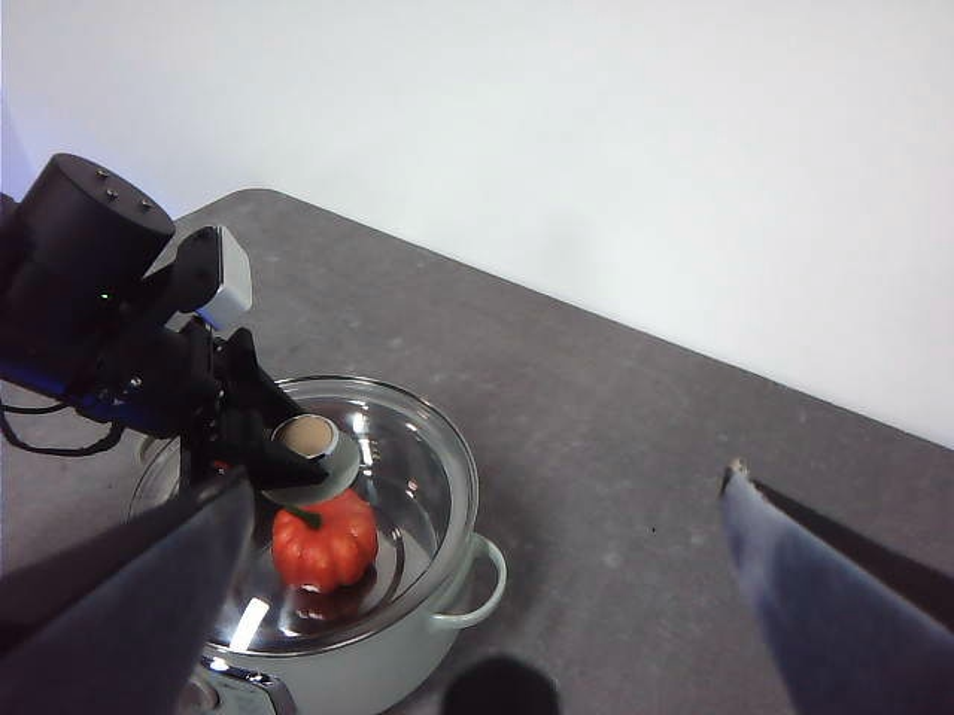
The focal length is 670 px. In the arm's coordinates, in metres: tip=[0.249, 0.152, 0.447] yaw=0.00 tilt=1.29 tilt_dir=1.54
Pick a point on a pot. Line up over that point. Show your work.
Pot: pixel (374, 656)
Where the gripper would land: below the picture
Offset right in the picture ≈ -0.032 m
Offset up in the picture ≈ 0.132 m
Picture right, in the arm's axes = (cos(yaw), sin(yaw)) = (cos(0.00), sin(0.00)) = (1.000, 0.000)
Picture up, in the arm's axes = (-sin(yaw), cos(yaw)) = (0.000, 1.000)
Move = offset right × picture right + offset up × picture up = -0.032 × (1.000, 0.000) + 0.132 × (0.000, 1.000) = (-0.032, 0.132) m
Target = tip + move = (0.249, 0.152) + (-0.032, 0.132) = (0.217, 0.284) m
Length of the move = √((-0.032)² + 0.132²) = 0.136 m
Lined up to begin with (within 0.02 m)? 0.136 ≥ 0.02, so no
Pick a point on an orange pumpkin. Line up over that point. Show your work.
Orange pumpkin: pixel (325, 544)
Where the gripper would land: below the picture
Offset right in the picture ≈ -0.079 m
Offset up in the picture ≈ 0.215 m
Picture right, in the arm's axes = (cos(yaw), sin(yaw)) = (cos(0.00), sin(0.00)) = (1.000, 0.000)
Picture up, in the arm's axes = (-sin(yaw), cos(yaw)) = (0.000, 1.000)
Move = offset right × picture right + offset up × picture up = -0.079 × (1.000, 0.000) + 0.215 × (0.000, 1.000) = (-0.079, 0.215) m
Target = tip + move = (0.249, 0.152) + (-0.079, 0.215) = (0.170, 0.367) m
Length of the move = √((-0.079)² + 0.215²) = 0.229 m
Lined up to begin with (within 0.02 m)? 0.229 ≥ 0.02, so no
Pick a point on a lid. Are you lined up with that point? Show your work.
Lid: pixel (404, 449)
Where the gripper would land: below the picture
Offset right in the picture ≈ -0.031 m
Offset up in the picture ≈ 0.307 m
Picture right, in the arm's axes = (cos(yaw), sin(yaw)) = (cos(0.00), sin(0.00)) = (1.000, 0.000)
Picture up, in the arm's axes = (-sin(yaw), cos(yaw)) = (0.000, 1.000)
Move = offset right × picture right + offset up × picture up = -0.031 × (1.000, 0.000) + 0.307 × (0.000, 1.000) = (-0.031, 0.307) m
Target = tip + move = (0.249, 0.152) + (-0.031, 0.307) = (0.218, 0.459) m
Length of the move = √((-0.031)² + 0.307²) = 0.309 m
Lined up (within 0.02 m)? 0.309 ≥ 0.02, so no
